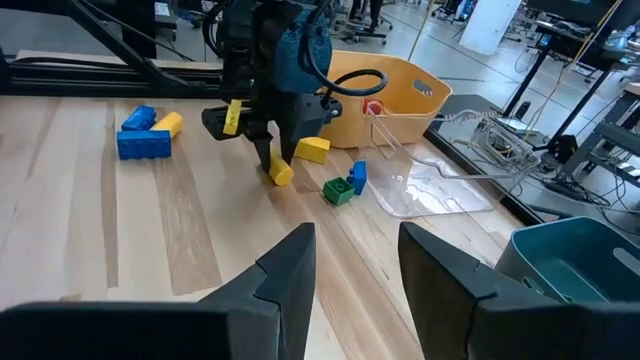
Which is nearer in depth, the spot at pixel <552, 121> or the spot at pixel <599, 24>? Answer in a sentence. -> Of the spot at pixel <599, 24> and the spot at pixel <552, 121>, the one nearer the lens is the spot at pixel <599, 24>.
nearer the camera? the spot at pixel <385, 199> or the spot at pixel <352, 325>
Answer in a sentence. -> Comparing the spot at pixel <385, 199> and the spot at pixel <352, 325>, the smaller distance from the camera belongs to the spot at pixel <352, 325>.
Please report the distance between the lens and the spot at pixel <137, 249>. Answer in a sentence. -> From the lens, the spot at pixel <137, 249> is about 0.34m away.
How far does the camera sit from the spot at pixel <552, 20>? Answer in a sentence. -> The spot at pixel <552, 20> has a depth from the camera of 2.56m.
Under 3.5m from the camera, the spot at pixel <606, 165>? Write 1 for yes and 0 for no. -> 1
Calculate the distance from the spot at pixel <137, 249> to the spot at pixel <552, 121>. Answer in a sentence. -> A straight line from the spot at pixel <137, 249> to the spot at pixel <552, 121> would be 3.80m long.
